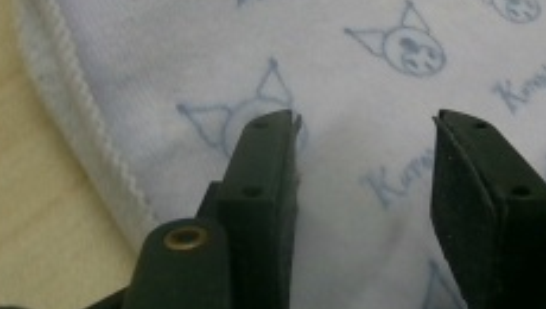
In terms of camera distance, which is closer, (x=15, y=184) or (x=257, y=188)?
(x=257, y=188)

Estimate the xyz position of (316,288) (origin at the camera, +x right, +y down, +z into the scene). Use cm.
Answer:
(0.8, 2.4, 9.5)

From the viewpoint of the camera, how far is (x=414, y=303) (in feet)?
0.31

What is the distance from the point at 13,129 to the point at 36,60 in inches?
0.81

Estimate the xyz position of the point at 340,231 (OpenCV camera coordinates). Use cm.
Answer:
(1.3, 1.5, 10.0)

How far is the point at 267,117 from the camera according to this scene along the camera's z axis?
98 mm

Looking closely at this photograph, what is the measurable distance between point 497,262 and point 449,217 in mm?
17

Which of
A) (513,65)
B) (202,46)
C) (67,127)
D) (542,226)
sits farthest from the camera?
(513,65)

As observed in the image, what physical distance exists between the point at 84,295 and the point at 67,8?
0.186 feet

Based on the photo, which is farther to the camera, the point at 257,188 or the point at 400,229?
the point at 400,229

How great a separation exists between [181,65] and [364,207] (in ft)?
0.16

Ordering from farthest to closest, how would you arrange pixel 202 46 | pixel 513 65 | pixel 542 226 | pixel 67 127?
pixel 513 65, pixel 202 46, pixel 67 127, pixel 542 226

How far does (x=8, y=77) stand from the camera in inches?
4.28

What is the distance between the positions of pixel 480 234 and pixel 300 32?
0.07 metres

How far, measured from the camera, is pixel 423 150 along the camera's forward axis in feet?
0.39

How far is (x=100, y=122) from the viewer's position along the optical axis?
9.1cm

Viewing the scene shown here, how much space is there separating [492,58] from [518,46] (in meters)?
0.01

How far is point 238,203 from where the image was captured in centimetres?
7.4

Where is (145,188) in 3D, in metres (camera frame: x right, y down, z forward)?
(-0.022, 0.006, 0.095)

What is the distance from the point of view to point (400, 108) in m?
0.13

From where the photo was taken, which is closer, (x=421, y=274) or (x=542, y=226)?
(x=542, y=226)

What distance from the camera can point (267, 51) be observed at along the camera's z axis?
123 mm

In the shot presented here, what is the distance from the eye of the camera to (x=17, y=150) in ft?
0.36
